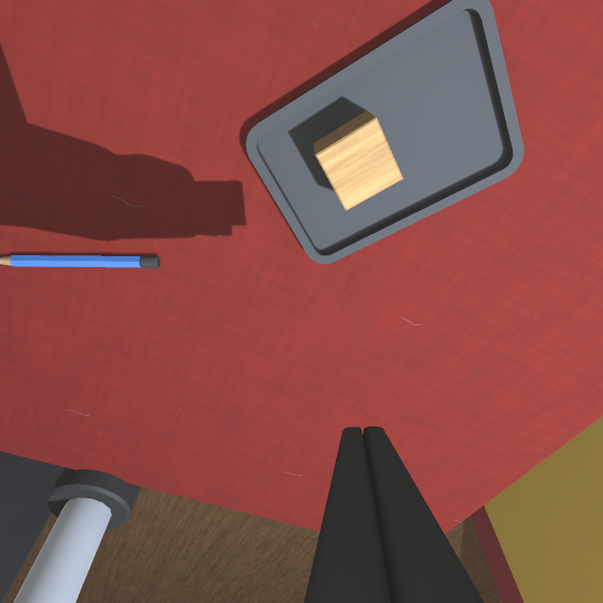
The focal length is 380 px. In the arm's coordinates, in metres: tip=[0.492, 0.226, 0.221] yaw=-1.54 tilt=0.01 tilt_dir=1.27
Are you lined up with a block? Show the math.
Block: at (358, 159)
Spot straight below the gripper: (333, 259)
Offset right in the picture: about 0.009 m
Offset up in the picture: about 0.072 m
Picture right, in the arm's axes = (cos(yaw), sin(yaw)) = (cos(-1.54), sin(-1.54)) = (0.031, -1.000)
Picture up, in the arm's axes = (-sin(yaw), cos(yaw)) = (1.000, 0.031)
Move = offset right * picture right + offset up * picture up = 0.009 * (0.031, -1.000) + 0.072 * (1.000, 0.031) = (0.072, -0.007) m
New position = tip + move = (0.492, 0.226) + (0.072, -0.007) = (0.564, 0.219) m
Distance to move = sqrt(0.072^2 + (-0.007)^2) = 0.072 m
Lined up (within 0.02 m)? 0.072 >= 0.02, so no
